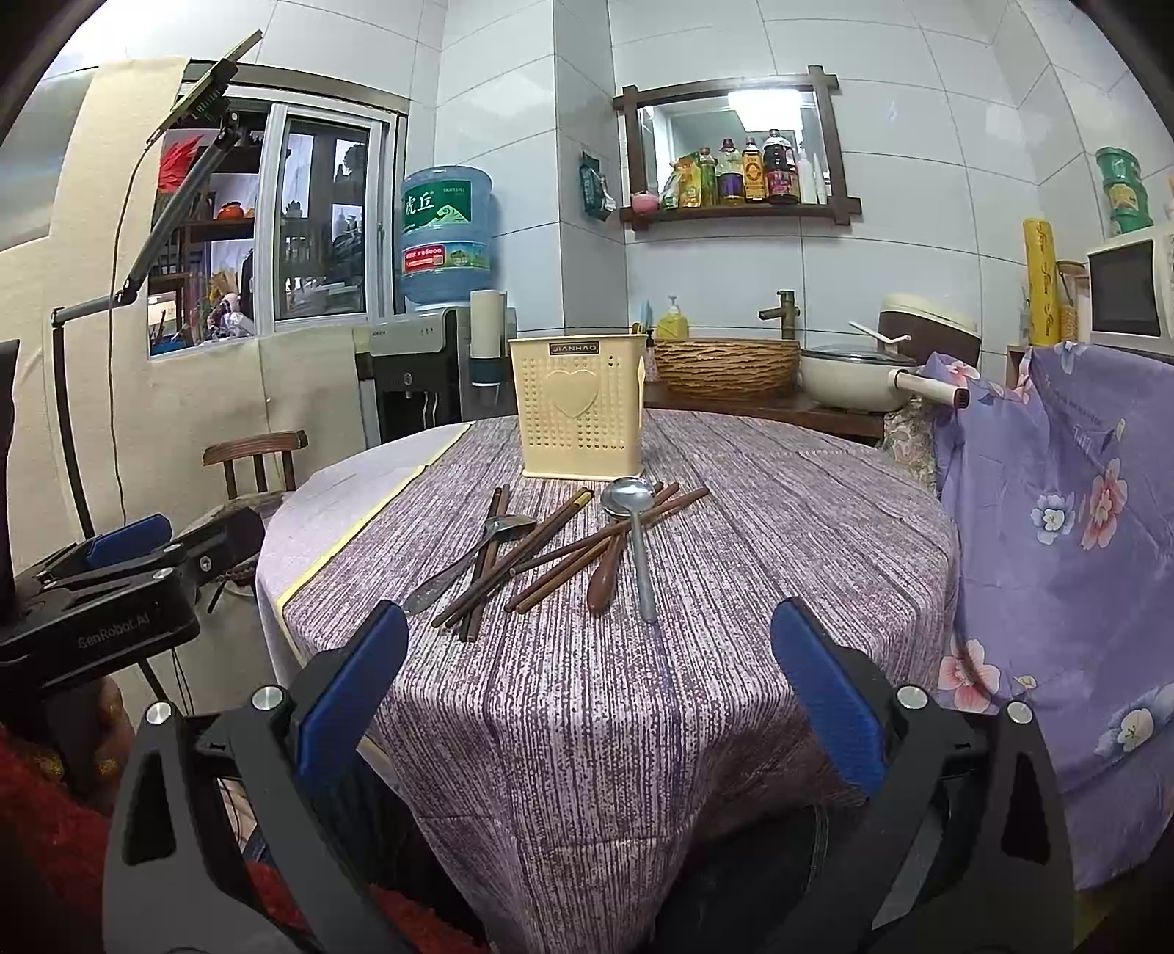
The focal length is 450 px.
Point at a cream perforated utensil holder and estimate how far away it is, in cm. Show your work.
Position in the image: (580, 389)
Opposite edges: (518, 410), (642, 406)
Size in the image = √((642 - 518)² + (410 - 406)²) = 124 px
Physical size ≈ 13.3 cm
Depth = focal length · physical size / size in the image = 450 · 13.3 / 124 = 48.3 cm
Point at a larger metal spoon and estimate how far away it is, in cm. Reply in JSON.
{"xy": [629, 494], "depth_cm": 37.4}
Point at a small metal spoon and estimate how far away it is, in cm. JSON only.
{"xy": [499, 528], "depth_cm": 36.3}
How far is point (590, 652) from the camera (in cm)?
22.0
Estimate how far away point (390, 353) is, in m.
1.09
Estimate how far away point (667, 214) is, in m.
1.23
